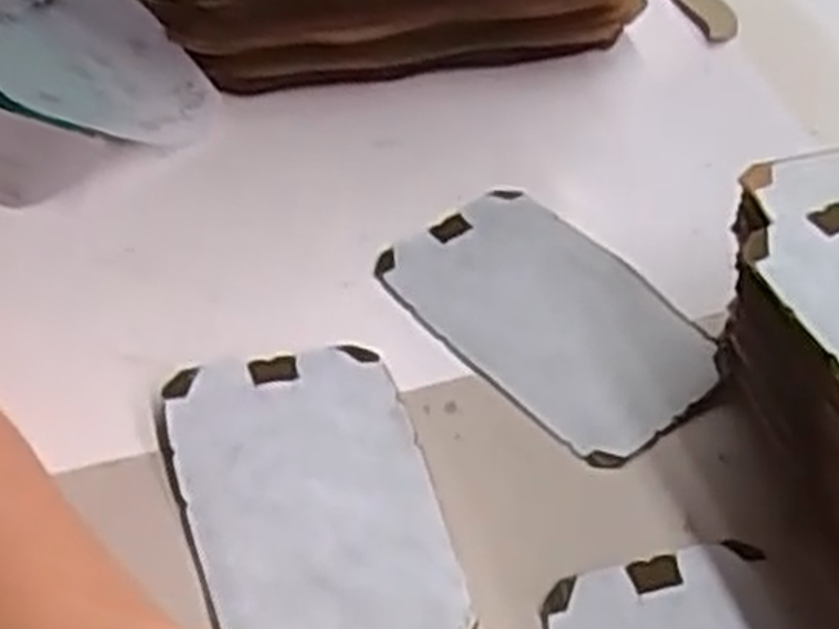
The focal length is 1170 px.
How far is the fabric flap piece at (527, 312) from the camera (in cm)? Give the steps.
Endpoints: (432, 226), (676, 426)
True size ≈ 11.0 cm
Size in the image = sqrt((676 - 432)^2 + (426 - 226)^2) = 315 px
Depth = focal length * true size / size in the image = 1170 * 11.0 / 315 = 40.9 cm
